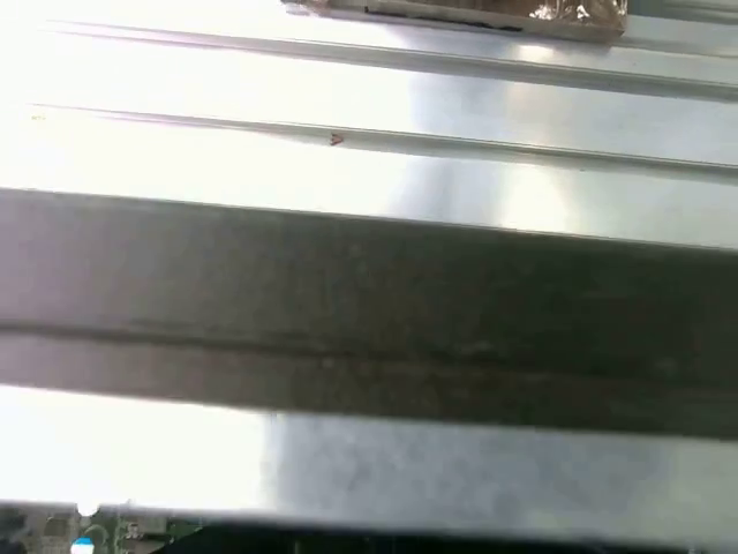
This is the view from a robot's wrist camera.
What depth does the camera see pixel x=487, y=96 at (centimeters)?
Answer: 21.3 cm
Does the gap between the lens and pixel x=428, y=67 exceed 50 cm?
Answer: no
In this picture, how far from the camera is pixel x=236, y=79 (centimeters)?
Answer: 20.9 cm
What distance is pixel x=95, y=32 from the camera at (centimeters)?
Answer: 20.7 cm
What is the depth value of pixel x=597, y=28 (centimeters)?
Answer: 20.8 cm
